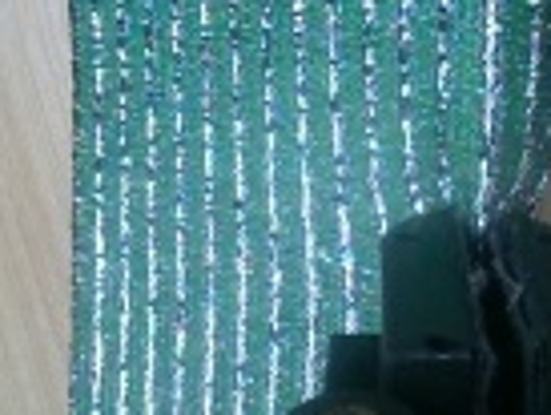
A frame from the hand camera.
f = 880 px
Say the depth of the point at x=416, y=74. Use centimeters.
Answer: ~11.4 cm
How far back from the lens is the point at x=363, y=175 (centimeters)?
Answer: ~12.2 cm
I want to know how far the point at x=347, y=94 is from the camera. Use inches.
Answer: ~4.8 in
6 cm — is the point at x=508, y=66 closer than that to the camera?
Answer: no
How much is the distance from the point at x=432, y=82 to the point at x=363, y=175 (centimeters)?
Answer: ~1.7 cm
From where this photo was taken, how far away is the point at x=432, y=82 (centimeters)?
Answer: ~11.2 cm
